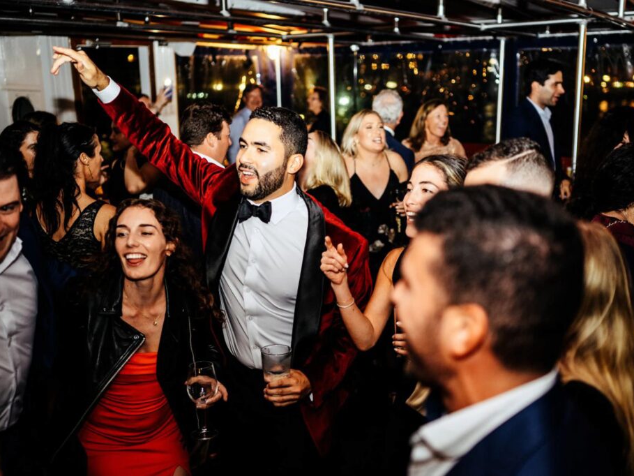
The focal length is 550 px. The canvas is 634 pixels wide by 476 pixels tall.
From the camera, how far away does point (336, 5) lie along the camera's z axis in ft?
8.17

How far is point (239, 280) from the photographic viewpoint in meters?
2.28

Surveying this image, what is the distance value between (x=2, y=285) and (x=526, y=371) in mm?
1556

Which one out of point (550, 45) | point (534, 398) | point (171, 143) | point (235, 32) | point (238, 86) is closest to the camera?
point (534, 398)

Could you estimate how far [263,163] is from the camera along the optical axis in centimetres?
226

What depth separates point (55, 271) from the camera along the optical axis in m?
2.27

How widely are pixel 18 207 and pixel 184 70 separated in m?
5.41

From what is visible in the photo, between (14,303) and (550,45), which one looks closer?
(14,303)

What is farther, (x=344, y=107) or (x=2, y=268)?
(x=344, y=107)

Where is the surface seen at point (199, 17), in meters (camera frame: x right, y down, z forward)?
(-0.61, -1.15, 2.85)

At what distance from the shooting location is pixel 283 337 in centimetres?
229

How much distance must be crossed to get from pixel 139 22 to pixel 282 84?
4508 mm

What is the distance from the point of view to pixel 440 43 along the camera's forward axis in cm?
678

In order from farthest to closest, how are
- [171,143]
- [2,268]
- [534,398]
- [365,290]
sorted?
[171,143] > [365,290] > [2,268] > [534,398]

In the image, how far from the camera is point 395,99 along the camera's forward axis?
5139 millimetres

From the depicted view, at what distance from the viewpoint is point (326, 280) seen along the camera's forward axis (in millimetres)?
2209

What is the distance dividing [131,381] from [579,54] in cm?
335

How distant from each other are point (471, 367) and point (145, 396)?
1.55 m

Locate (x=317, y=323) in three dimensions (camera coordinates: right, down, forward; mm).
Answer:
(0, 337, 2150)

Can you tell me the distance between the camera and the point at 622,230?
2.07 metres

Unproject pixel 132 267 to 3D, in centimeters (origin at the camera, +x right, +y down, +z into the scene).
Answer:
(-74, 12, 218)

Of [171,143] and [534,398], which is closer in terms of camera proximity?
[534,398]

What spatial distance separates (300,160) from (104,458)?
4.62ft
